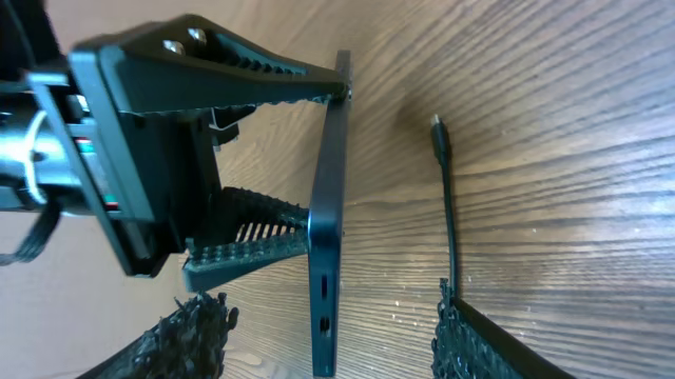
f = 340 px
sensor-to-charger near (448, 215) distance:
21.5 centimetres
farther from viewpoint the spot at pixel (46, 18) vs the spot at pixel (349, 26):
the spot at pixel (349, 26)
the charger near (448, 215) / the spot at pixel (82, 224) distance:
79.8 centimetres
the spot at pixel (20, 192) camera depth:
13.9 centimetres
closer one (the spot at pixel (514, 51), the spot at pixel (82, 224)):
the spot at pixel (514, 51)
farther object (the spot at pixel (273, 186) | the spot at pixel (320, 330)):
the spot at pixel (273, 186)
